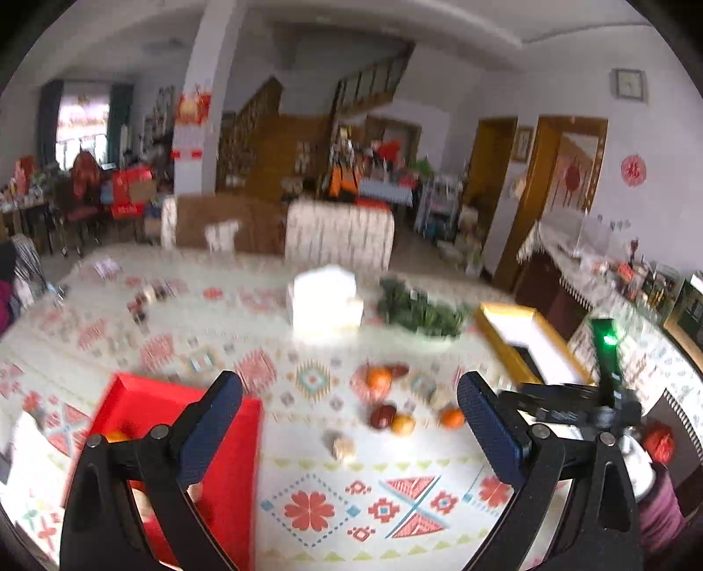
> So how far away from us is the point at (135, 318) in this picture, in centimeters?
40.8cm
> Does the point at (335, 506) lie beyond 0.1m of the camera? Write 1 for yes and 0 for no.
1
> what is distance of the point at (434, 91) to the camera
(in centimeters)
350.1cm
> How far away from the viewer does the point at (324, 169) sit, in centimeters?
274.9cm
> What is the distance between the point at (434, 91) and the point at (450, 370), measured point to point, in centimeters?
491.5cm
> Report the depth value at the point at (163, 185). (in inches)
84.2in
